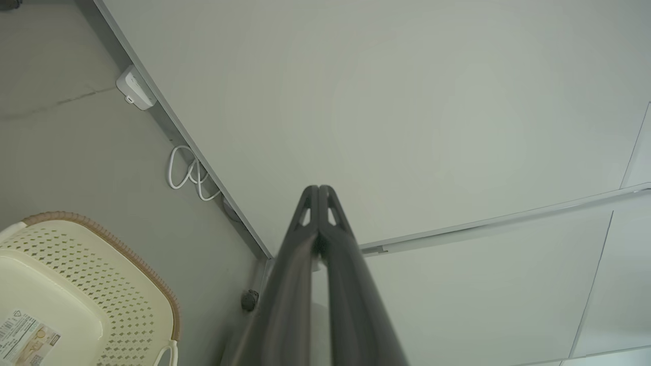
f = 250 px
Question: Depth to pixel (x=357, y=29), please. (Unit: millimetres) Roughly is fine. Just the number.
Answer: 537

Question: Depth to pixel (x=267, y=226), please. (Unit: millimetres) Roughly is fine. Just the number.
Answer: 868

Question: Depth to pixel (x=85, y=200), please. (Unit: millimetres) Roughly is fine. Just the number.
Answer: 468

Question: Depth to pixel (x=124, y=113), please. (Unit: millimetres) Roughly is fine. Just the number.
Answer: 597

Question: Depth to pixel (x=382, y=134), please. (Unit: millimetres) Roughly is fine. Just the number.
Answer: 667

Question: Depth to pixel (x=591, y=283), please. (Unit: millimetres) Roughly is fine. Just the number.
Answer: 960

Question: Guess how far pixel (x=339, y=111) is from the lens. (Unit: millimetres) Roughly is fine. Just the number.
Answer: 637

